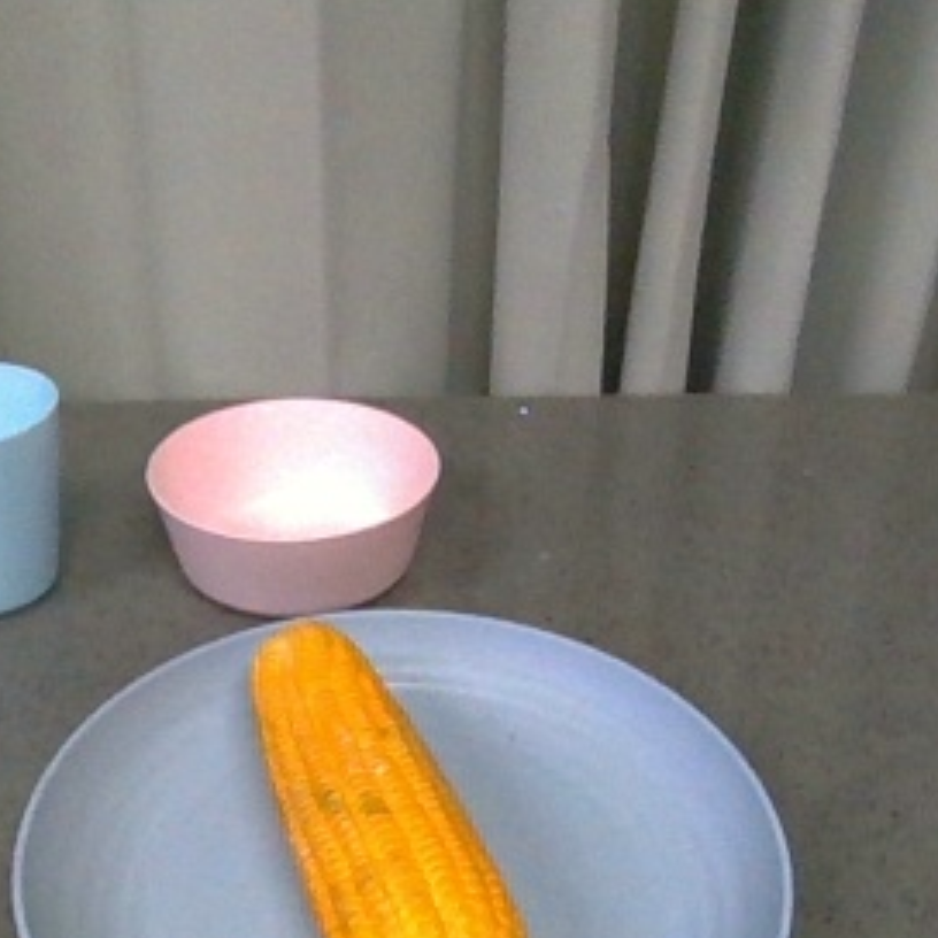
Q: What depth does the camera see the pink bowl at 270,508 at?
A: Roughly 24.1 in from the viewpoint.
